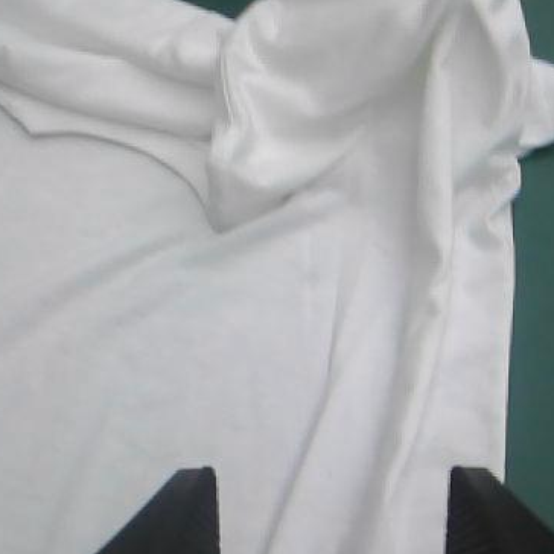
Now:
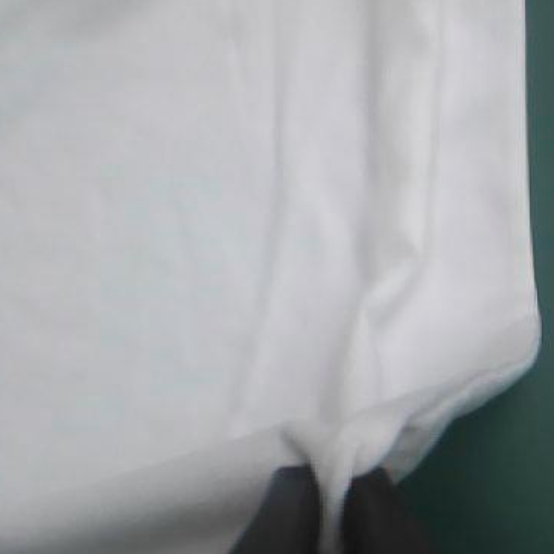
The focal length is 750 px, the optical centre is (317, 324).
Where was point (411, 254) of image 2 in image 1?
[427, 450]
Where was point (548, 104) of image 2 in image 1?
[531, 351]
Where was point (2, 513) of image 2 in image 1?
out of view
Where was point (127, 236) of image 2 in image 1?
[219, 407]
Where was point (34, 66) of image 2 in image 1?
[164, 272]
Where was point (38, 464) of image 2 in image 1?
out of view
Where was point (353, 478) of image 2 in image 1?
on the gripper
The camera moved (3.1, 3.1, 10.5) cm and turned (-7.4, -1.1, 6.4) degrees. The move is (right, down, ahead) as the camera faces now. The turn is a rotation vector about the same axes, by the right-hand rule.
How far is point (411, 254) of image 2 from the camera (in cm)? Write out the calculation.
Match in image 1: (427, 450)
Lens distortion: small
With the camera's turn undone = (427, 450) rotated by (7.4, 1.1, -6.4) degrees = (448, 339)
Shift in y = 339 − 254 = 85 px
Pixels from centre = 339 − 324 = 15 px
Depth = (focal length × move down − pixels from centre × move ahead) ÷ shift = (750 × 3.1 − 15 × 10.5) ÷ 85 = (2325 − 157.5) ÷ 85 = 2167.5 ÷ 85 = 25.5 cm
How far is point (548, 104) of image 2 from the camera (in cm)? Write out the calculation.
Match in image 1: (531, 351)
Lens distortion: small
With the camera's turn undone = (531, 351) rotated by (7.4, 1.1, -6.4) degrees = (544, 229)
Shift in y = 229 − 104 = 125 px
Pixels from centre = 229 − 324 = -95 px
Depth = (focal length × move down − pixels from centre × move ahead) ÷ shift = (750 × 3.1 − (-95) × 10.5) ÷ 125 = (2325 − (-997.5)) ÷ 125 = 3322.5 ÷ 125 = 26.6 cm
